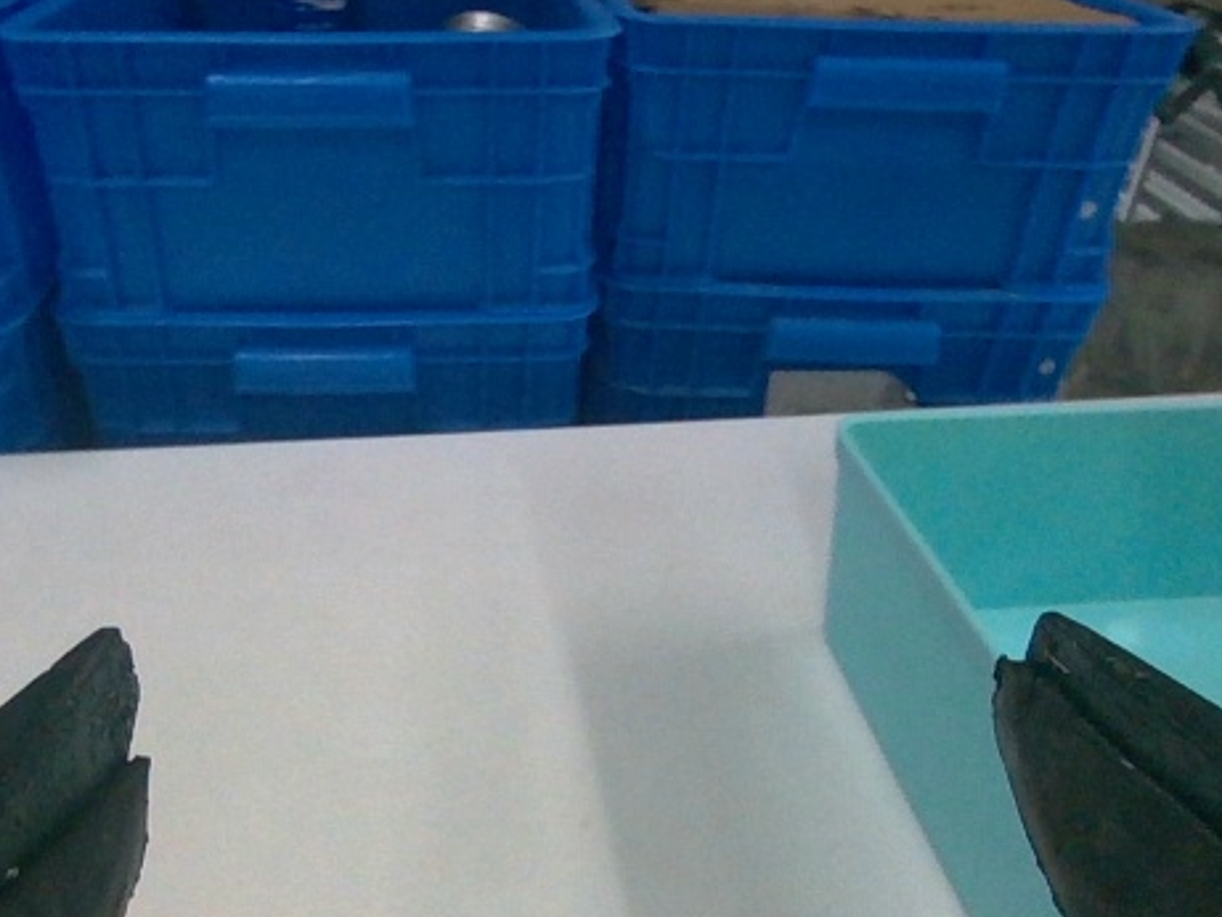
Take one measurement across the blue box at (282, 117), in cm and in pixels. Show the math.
Physical span: about 29.4 cm
Edges: (34, 121), (598, 114)
Apparent span = sqrt((598 - 34)^2 + (121 - 114)^2) = 564 px
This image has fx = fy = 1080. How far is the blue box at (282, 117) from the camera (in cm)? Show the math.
Depth = focal length * physical span / apparent span = 1080 * 29.4 / 564 = 56.3 cm
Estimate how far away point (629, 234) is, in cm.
64.7
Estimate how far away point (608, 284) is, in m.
0.660
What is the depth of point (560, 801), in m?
0.385
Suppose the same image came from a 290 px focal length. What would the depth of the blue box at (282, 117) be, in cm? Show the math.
Depth = focal length * physical span / apparent span = 290 * 29.4 / 564 = 15.1 cm
